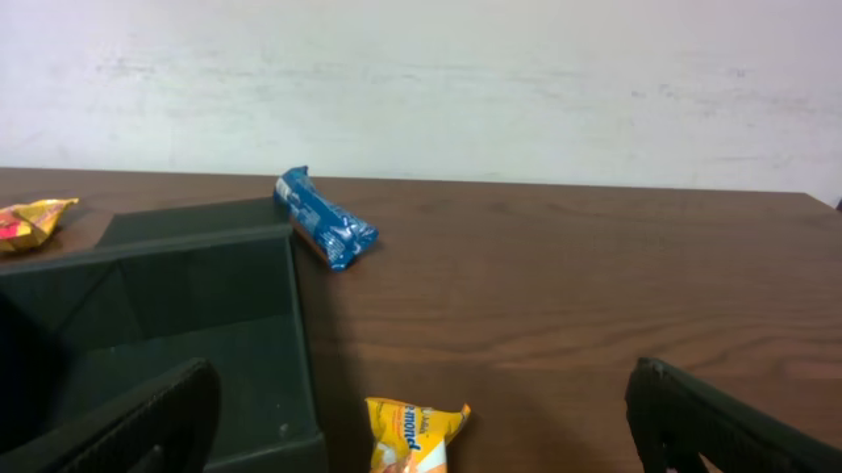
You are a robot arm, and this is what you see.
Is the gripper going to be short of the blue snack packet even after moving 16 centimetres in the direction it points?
yes
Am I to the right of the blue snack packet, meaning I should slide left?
yes
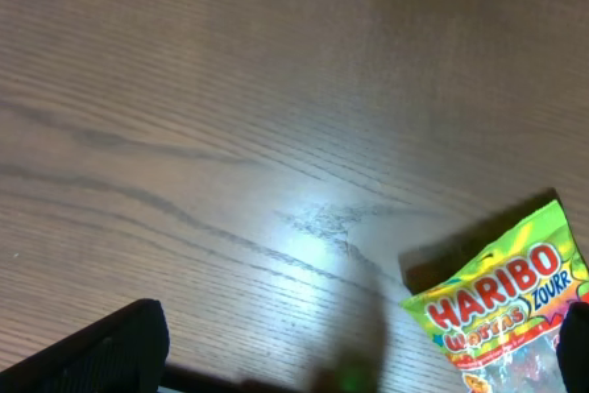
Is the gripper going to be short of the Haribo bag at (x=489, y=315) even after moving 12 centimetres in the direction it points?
yes
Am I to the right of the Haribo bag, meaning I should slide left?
no
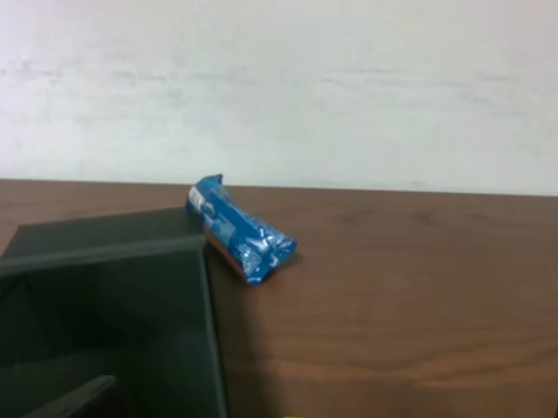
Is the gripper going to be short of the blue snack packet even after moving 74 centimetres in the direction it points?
no
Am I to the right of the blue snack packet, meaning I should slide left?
yes
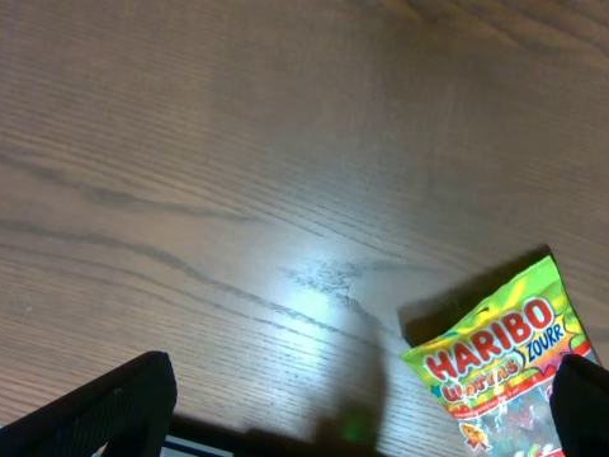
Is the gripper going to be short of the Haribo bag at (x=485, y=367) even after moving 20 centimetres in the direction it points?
no
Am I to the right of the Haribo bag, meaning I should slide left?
no
